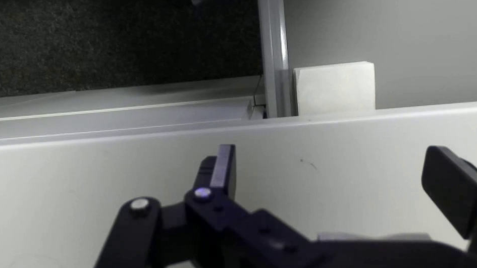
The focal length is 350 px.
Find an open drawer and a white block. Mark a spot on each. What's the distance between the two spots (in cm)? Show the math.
Open drawer: at (437, 45), depth ≈ 48.7 cm
White block: at (336, 89), depth ≈ 48.1 cm
Offset across the image ≈ 15.7 cm
Depth offset = 48.7 - 48.1 = 0.6 cm
Total distance = √(offset across the image² + depth offset²) = √(15.7² + 0.6²) = 15.7 cm
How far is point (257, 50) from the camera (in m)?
1.238
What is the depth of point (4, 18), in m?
1.255
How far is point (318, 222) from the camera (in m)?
0.360
